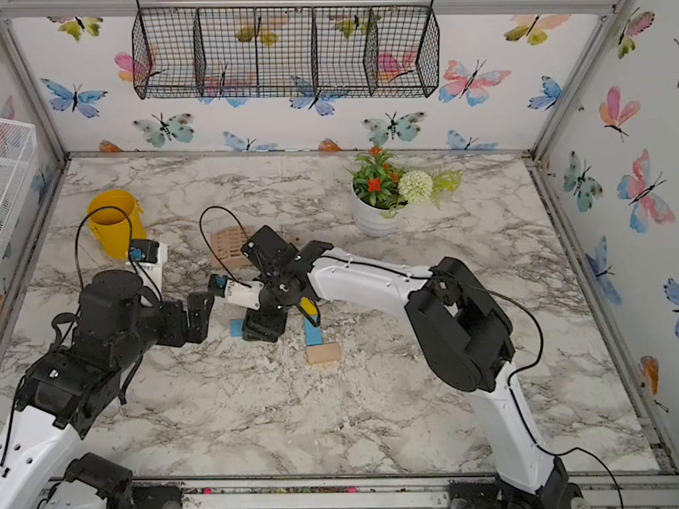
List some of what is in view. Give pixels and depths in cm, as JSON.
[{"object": "tan building block", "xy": [322, 352], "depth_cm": 90.8}]
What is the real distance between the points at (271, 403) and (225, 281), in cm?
22.4
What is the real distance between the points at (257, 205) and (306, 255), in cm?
41.7
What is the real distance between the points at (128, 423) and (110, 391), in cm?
34.2
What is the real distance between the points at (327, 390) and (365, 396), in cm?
6.6
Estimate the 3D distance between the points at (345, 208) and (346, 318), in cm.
26.9
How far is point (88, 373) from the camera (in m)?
0.530
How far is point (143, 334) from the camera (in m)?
0.629
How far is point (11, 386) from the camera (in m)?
0.879
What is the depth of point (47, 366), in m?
0.533
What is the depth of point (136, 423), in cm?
84.3
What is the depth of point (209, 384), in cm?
88.4
